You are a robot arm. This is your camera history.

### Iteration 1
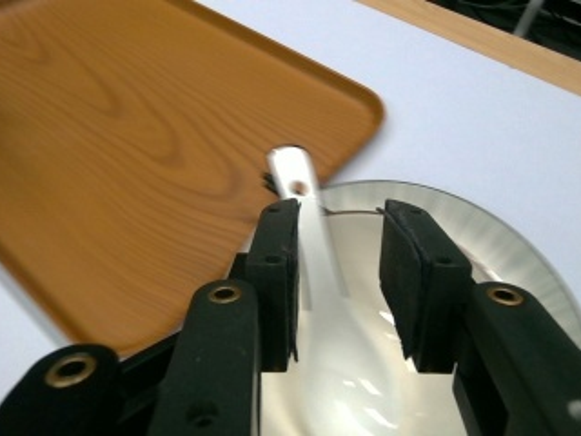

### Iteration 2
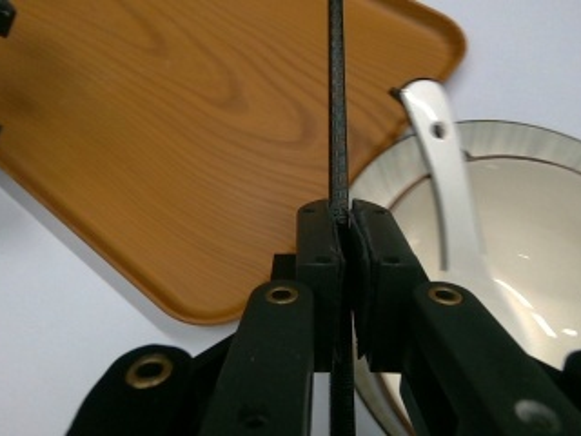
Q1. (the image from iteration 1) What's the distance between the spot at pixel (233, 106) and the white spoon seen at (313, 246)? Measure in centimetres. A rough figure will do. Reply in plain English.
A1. The estimated distance from the white spoon seen at (313, 246) to the spot at pixel (233, 106) is 19 centimetres.

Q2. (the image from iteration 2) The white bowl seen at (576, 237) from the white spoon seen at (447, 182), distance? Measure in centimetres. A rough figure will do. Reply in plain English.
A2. distance from the white bowl seen at (576, 237) to the white spoon seen at (447, 182) is roughly 6 centimetres

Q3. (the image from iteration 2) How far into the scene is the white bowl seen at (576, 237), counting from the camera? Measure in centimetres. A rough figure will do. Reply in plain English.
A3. The white bowl seen at (576, 237) lies at roughly 15 centimetres from the camera.

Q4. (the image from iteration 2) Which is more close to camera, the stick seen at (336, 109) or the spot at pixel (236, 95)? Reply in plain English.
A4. Looking at the stick seen at (336, 109) and the spot at pixel (236, 95), the camera sits closer to the stick seen at (336, 109).

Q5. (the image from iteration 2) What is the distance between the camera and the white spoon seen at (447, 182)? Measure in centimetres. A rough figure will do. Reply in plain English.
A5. The range from the camera to the white spoon seen at (447, 182) is 14 centimetres.

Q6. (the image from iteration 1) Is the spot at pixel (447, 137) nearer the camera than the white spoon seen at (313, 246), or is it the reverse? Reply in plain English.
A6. In the depth comparison of the spot at pixel (447, 137) and the white spoon seen at (313, 246), the closer one is the white spoon seen at (313, 246).

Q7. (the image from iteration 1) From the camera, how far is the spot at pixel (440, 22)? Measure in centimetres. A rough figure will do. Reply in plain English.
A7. By my estimate, the spot at pixel (440, 22) is 41 centimetres from the camera.

